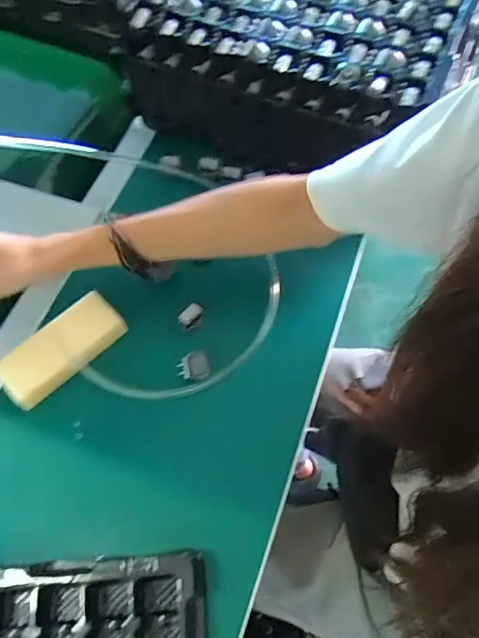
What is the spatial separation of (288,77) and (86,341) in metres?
0.322

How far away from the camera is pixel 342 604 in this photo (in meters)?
0.529

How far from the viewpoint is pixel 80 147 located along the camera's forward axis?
21.82 inches

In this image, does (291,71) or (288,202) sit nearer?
(288,202)

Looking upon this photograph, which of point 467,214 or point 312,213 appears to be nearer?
point 467,214

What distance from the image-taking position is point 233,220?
440mm

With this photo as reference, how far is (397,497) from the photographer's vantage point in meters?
0.510

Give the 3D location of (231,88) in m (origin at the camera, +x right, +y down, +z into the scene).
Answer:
(-0.008, -0.237, 0.510)

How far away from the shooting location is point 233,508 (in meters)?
0.465

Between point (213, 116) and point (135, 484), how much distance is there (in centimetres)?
38.7

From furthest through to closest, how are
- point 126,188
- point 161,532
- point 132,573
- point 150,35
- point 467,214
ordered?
point 126,188 > point 150,35 > point 161,532 > point 132,573 > point 467,214

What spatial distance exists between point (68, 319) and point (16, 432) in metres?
0.116

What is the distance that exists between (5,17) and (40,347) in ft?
1.814

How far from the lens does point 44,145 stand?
0.532 metres

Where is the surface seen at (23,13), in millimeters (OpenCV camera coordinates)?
(-305, -434, 709)

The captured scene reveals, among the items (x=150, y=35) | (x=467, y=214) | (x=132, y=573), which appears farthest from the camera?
(x=150, y=35)

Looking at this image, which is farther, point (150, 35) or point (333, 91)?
point (150, 35)

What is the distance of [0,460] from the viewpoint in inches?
18.40

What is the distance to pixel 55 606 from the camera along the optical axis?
15.86 inches

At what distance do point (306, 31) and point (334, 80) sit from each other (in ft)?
0.237

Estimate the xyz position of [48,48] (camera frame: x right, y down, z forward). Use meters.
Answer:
(-0.270, -0.384, 0.710)

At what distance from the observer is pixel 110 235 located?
1.477 feet

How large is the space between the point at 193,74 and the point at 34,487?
43.7 cm
